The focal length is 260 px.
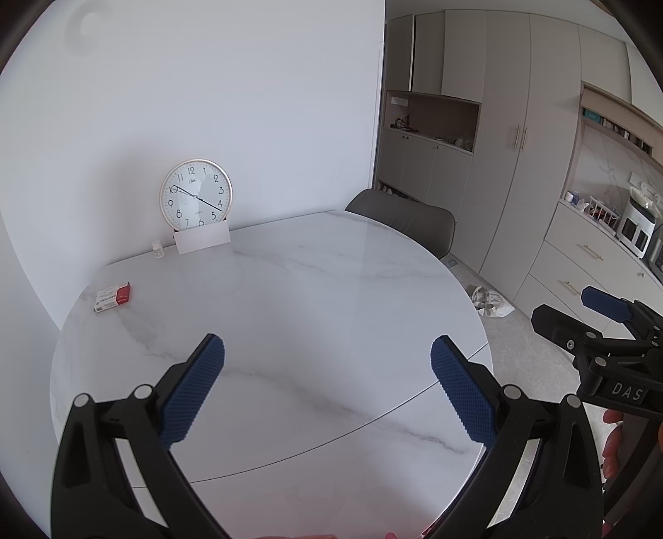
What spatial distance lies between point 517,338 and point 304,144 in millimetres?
1809

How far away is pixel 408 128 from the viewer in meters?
2.387

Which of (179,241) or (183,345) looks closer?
(183,345)

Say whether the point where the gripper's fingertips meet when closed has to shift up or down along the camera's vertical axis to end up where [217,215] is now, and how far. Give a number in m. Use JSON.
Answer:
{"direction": "up", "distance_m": 0.219}

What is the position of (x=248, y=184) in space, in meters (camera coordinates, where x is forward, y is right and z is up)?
(0.845, -0.277, 0.303)

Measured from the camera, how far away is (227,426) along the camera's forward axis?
1.201 feet

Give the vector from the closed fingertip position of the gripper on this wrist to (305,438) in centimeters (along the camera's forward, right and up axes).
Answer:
(23.3, -3.6, -24.9)

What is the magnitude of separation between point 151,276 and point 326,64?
93.6 cm

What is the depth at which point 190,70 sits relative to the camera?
1.683 ft

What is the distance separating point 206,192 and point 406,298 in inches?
27.68

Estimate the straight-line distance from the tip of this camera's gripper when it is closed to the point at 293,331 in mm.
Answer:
442

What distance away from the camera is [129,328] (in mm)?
505

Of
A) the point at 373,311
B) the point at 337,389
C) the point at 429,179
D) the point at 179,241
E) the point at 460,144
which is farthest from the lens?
the point at 429,179

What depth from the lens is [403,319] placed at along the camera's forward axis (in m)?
0.593

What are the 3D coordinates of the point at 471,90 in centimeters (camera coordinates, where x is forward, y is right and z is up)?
(138.9, 113.2, 140.5)

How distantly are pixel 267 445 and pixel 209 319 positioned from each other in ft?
1.096

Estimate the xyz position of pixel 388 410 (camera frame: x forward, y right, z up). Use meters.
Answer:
(0.409, 0.112, -0.257)

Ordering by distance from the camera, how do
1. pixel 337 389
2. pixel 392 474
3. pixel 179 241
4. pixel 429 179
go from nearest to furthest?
pixel 392 474, pixel 337 389, pixel 179 241, pixel 429 179

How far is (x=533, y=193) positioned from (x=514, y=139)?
0.412 metres

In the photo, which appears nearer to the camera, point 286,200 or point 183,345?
point 183,345

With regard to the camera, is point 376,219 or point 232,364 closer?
point 232,364

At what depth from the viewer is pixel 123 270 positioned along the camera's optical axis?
68.5 cm

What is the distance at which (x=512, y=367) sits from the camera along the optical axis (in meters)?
1.222

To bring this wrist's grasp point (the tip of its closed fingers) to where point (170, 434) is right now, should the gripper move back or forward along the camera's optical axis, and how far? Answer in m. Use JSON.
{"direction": "back", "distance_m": 0.072}

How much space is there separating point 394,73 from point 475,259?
201.1 centimetres

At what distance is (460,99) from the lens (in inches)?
60.12

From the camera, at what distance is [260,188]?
876mm
